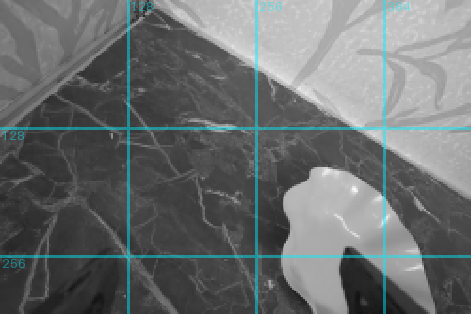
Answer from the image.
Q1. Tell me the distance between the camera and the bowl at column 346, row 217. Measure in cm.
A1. I'd say 37.3 centimeters.

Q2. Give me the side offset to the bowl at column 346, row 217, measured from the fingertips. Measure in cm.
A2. Roughly 19.3 centimeters to the right for the bowl at column 346, row 217.

